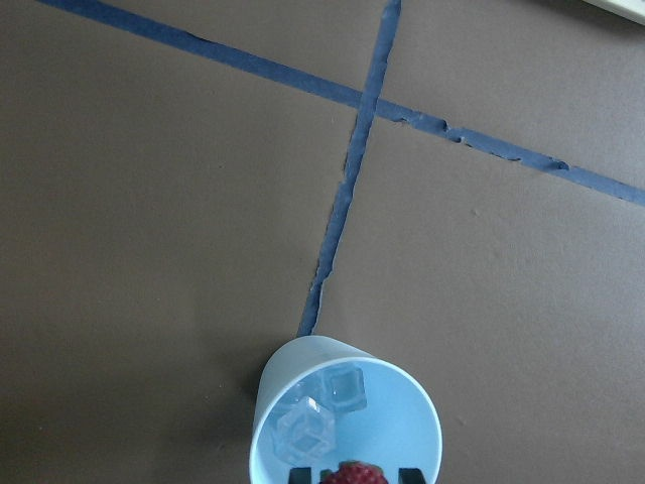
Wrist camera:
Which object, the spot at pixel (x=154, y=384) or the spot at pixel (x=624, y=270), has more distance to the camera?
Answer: The spot at pixel (x=624, y=270).
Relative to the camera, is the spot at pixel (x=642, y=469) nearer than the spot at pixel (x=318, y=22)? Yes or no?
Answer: No.
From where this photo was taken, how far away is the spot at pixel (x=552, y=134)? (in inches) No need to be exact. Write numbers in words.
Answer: Eleven inches.
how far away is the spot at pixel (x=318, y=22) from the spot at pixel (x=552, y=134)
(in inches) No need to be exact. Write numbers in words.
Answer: Six inches.
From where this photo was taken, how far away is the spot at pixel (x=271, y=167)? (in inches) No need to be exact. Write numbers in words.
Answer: Ten inches.
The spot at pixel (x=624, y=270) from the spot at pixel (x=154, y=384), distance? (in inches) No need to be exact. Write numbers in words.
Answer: Twelve inches.
